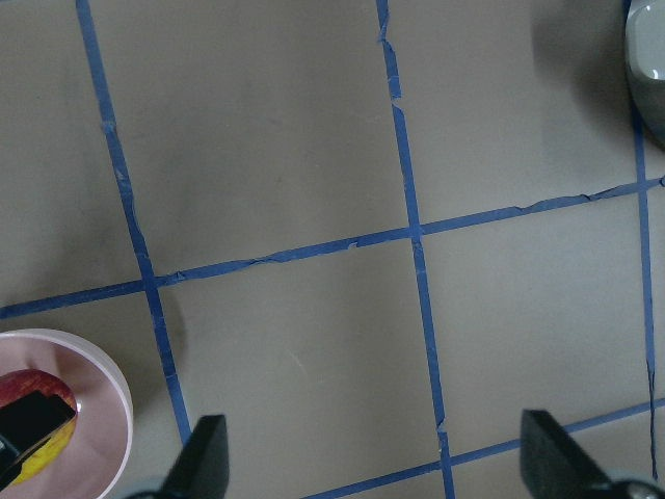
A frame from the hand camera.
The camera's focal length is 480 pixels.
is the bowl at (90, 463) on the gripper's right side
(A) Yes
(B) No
(B) No
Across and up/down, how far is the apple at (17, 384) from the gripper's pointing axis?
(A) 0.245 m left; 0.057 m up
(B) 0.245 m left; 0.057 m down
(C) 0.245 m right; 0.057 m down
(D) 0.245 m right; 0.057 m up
(B) 0.245 m left; 0.057 m down
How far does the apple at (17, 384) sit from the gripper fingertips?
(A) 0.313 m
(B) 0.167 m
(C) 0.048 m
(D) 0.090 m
(A) 0.313 m
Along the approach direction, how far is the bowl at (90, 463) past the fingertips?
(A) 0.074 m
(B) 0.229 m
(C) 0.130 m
(B) 0.229 m
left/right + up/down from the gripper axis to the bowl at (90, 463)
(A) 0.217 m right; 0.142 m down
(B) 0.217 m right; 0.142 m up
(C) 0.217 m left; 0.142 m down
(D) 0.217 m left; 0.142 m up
(C) 0.217 m left; 0.142 m down
